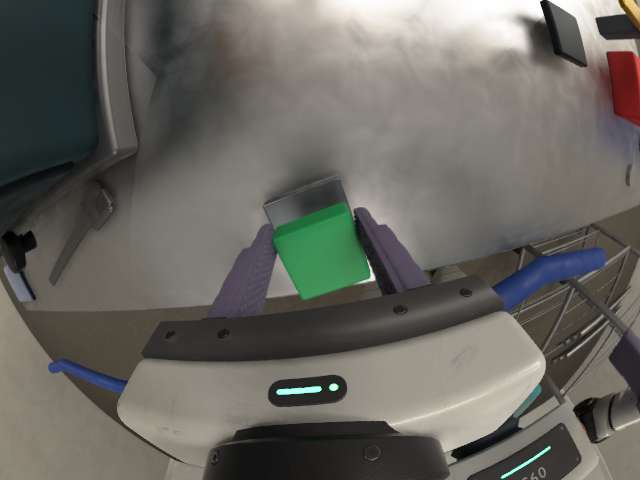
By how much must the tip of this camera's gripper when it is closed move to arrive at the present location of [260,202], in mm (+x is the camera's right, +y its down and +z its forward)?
(-66, -34, 67)

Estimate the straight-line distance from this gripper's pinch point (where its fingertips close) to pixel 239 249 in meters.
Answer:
0.14

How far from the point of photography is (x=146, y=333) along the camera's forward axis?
1540mm

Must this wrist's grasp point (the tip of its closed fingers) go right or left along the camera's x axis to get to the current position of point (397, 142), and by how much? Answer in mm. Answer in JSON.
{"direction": "right", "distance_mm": 92}

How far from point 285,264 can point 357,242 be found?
60 mm

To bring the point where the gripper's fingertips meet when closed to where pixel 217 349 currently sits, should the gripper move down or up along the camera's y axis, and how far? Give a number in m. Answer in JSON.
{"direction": "down", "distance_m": 0.045}

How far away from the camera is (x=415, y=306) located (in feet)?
0.23

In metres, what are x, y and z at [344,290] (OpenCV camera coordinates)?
(0.142, 0.293, 1.373)

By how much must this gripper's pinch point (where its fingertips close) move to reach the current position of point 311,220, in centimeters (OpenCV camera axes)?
(-0.2, -0.5, -1.9)

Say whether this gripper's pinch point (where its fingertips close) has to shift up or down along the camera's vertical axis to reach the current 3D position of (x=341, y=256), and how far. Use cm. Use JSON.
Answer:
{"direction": "down", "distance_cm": 2.3}

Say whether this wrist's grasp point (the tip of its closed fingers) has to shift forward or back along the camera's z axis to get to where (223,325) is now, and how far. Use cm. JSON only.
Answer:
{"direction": "back", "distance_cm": 13.1}

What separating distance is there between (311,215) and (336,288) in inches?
2.60

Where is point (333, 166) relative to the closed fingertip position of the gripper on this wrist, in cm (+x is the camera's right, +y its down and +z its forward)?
(1.9, -7.2, 5.3)

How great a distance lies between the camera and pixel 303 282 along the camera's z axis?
0.20 m

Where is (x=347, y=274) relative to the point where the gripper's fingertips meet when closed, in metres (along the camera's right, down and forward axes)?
(0.027, 0.039, -0.009)

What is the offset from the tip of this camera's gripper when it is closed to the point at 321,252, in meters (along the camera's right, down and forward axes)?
(0.005, 0.020, -0.018)

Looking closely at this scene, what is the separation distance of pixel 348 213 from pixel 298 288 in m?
0.08

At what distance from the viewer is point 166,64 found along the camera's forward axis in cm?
19.4

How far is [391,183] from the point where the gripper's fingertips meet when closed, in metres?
0.12

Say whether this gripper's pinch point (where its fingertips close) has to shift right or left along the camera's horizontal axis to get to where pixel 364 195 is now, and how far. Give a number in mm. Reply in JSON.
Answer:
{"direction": "right", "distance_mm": 56}
